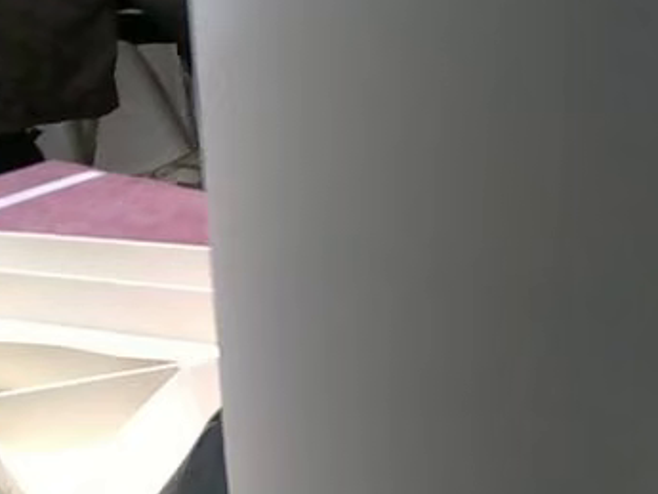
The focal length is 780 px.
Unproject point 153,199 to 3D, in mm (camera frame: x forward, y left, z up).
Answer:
(740, 163, 44)

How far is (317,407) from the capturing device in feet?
0.21

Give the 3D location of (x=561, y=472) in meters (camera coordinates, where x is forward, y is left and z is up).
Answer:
(0.058, -0.018, -0.017)

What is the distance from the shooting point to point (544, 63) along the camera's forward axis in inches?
2.11

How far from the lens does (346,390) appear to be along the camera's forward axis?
6.1 cm

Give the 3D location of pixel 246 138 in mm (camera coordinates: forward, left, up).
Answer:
(64, 7, 9)

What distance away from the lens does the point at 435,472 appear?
0.06 metres

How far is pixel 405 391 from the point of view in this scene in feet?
0.19

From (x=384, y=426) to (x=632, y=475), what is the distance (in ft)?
0.06

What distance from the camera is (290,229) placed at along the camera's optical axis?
62 mm

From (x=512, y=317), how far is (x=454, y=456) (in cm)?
1.2

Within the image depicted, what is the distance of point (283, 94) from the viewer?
0.199 feet

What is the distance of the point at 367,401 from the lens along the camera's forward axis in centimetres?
6.1

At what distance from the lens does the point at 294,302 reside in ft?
0.21

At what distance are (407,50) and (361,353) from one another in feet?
0.07
